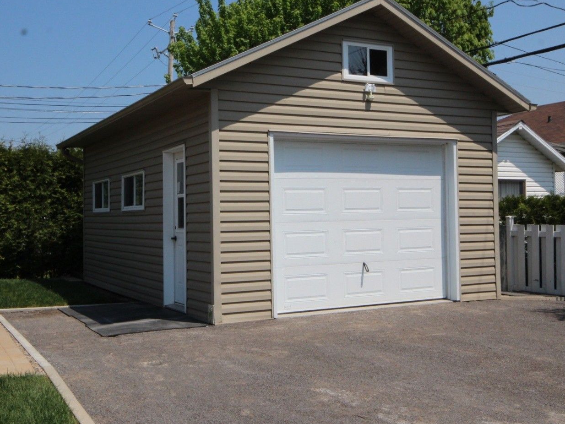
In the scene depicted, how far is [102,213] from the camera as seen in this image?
553 inches

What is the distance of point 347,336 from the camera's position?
7.95m

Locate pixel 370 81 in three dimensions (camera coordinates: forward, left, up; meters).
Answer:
(10.05, -1.32, 1.96)

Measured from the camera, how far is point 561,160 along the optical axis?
2155cm

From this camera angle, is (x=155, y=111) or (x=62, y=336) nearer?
(x=62, y=336)

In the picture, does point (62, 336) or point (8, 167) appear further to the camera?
point (8, 167)

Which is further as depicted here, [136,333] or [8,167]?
[8,167]

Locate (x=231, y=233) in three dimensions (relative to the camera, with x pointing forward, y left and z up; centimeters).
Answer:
(895, 68, -29)

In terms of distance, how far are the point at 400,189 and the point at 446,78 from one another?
1.97 metres

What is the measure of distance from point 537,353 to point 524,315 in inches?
101

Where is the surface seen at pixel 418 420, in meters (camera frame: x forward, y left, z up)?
(4.81, -0.97, -1.48)

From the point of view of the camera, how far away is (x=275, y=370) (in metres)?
6.33

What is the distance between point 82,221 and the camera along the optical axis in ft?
52.7

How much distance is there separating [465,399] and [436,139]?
19.5ft

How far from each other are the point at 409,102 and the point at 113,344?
18.8 feet

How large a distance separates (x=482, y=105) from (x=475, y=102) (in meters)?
0.13

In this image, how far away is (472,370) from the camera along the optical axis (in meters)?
6.27

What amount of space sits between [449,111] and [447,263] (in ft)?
7.95

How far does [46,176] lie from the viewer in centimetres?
1570

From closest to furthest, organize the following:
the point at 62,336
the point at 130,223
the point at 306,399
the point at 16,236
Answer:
the point at 306,399 < the point at 62,336 < the point at 130,223 < the point at 16,236

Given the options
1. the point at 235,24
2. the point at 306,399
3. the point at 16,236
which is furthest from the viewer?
the point at 235,24

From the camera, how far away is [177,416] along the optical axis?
4.95 meters

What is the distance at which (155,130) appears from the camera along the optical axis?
35.8 ft
